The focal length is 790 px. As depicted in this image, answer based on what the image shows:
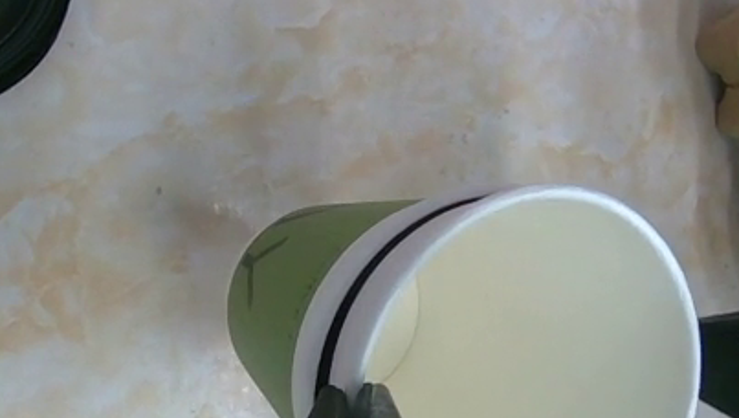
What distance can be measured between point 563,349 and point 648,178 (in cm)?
26.3

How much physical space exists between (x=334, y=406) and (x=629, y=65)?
1.134 ft

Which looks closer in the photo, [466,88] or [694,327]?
[694,327]

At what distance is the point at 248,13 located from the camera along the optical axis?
31.1 cm

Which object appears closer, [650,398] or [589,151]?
[650,398]

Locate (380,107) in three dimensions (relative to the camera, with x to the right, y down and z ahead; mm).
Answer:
(4, -42, 342)

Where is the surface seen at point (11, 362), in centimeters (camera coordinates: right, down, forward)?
(-12.1, 5.2, 26.2)

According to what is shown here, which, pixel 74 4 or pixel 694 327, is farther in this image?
pixel 74 4

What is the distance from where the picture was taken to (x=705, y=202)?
459 mm

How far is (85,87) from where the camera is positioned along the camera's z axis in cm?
27.8

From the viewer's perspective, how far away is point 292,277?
193 mm

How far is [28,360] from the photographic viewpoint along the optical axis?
0.868 feet

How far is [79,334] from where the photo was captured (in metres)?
0.274

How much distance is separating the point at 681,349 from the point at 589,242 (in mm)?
32

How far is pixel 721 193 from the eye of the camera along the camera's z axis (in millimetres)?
467

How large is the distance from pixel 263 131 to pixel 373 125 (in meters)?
0.051

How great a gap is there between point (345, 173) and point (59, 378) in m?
0.138

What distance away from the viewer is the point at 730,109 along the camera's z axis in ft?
1.472

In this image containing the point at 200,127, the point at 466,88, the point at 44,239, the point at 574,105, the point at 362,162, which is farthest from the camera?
the point at 574,105

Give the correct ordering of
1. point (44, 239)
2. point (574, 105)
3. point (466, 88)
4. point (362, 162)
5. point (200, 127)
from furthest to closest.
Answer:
point (574, 105)
point (466, 88)
point (362, 162)
point (200, 127)
point (44, 239)

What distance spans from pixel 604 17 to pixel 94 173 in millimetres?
268

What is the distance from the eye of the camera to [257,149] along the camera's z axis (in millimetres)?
312

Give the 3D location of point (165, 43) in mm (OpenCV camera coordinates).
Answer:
(-74, -59, 293)
